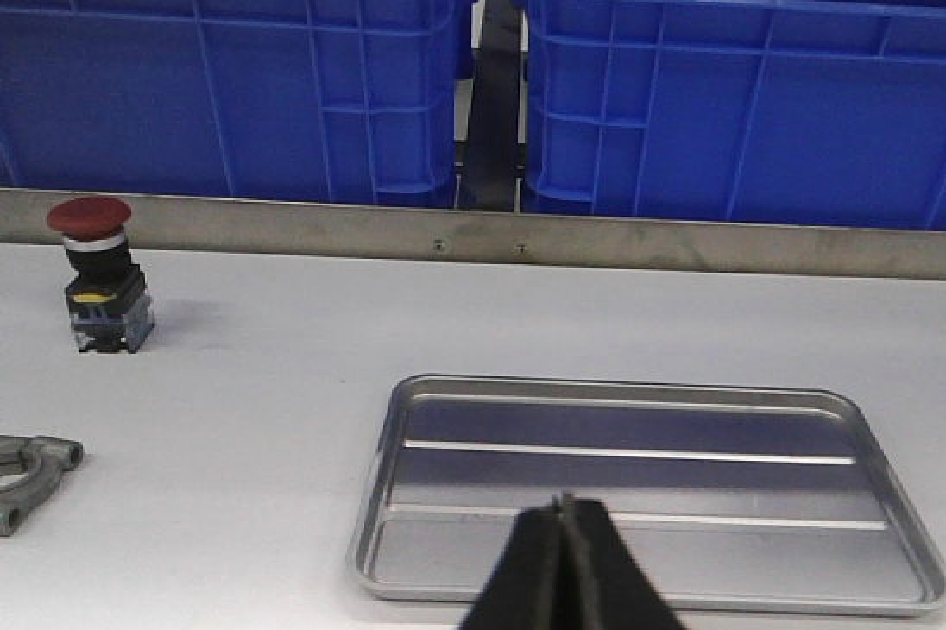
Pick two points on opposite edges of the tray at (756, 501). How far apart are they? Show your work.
Physical size ≈ 23.5 cm
Opposite edges: (368, 485), (910, 504)
Size in the image = √((910 - 368)² + (504 - 485)²) = 542 px
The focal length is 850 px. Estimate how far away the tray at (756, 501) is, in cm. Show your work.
Depth = focal length × physical size / size in the image = 850 × 23.5 / 542 = 36.9 cm
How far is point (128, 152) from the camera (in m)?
0.547
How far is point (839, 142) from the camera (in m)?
0.540
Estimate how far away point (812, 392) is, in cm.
44.3
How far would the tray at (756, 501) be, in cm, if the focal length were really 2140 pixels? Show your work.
Depth = focal length × physical size / size in the image = 2140 × 23.5 / 542 = 92.8 cm
